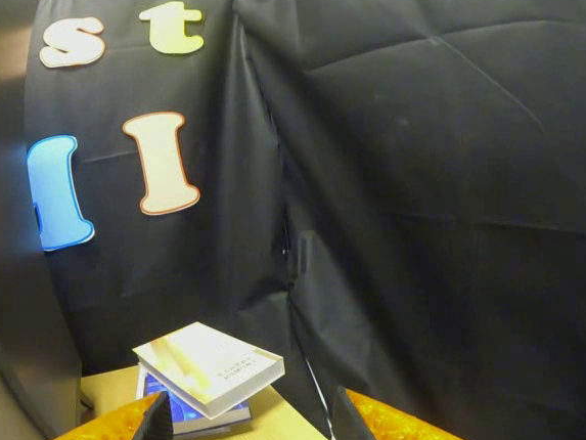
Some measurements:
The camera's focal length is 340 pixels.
### depth of the surface at [467, 427]
No need to be exact.
about 46 cm

### Depth estimate for the surface at [234, 231], please. No need to be exact.
about 87 cm

### Does the surface at [207, 165] fall at a range of less than 40 cm from the camera? Write 1 for yes and 0 for no.
0

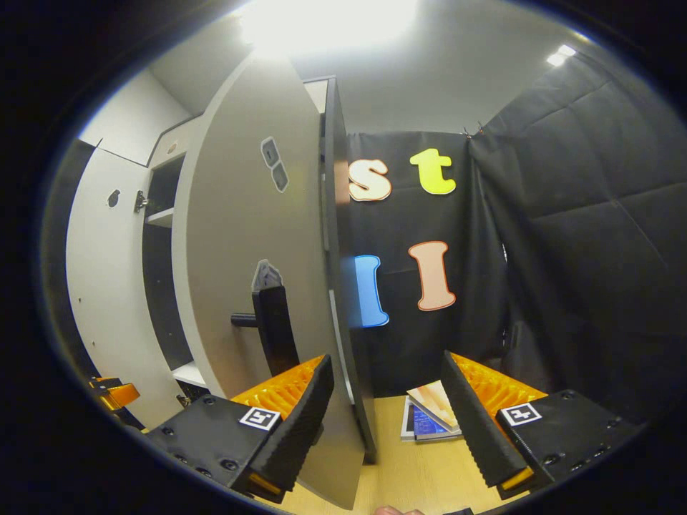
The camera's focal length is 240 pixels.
### depth of the surface at [361, 283]
No need to be exact.
about 77 cm

### Depth estimate for the surface at [535, 118], please. No need to be exact.
about 41 cm

### Does the surface at [425, 376] fall at a range of less than 38 cm from the camera? Write 1 for yes and 0 for no.
0

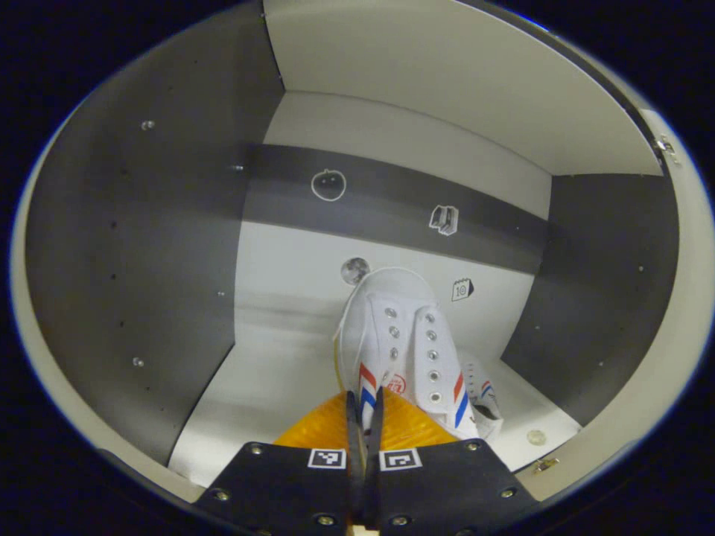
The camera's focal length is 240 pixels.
### depth of the surface at [310, 279]
No need to be exact.
about 26 cm

### Depth estimate for the surface at [265, 399], please. No need to be exact.
about 18 cm

### Does the surface at [427, 155] fall at a range of less than 20 cm from the camera? Write 1 for yes and 0 for no.
0

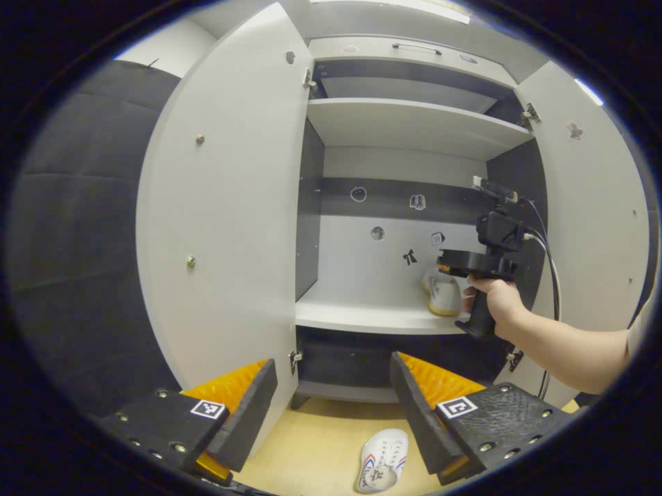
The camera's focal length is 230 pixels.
### depth of the held shoe at [443, 293]
No need to be exact.
about 36 cm

### Depth estimate for the surface at [514, 238], please. No need to be exact.
about 24 cm

### Does the surface at [166, 219] fall at a range of less than 8 cm from the camera? Write 1 for yes and 0 for no.
0

